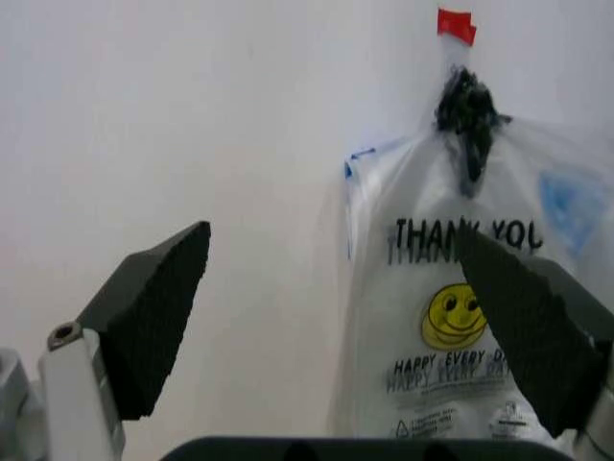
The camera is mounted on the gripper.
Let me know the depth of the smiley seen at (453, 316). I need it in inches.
17.4
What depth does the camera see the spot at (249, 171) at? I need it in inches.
16.2
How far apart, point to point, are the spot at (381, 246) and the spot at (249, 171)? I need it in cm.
18.6
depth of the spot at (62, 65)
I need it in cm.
36.4
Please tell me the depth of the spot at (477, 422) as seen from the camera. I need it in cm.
45.7
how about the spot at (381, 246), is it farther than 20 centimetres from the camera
Yes.
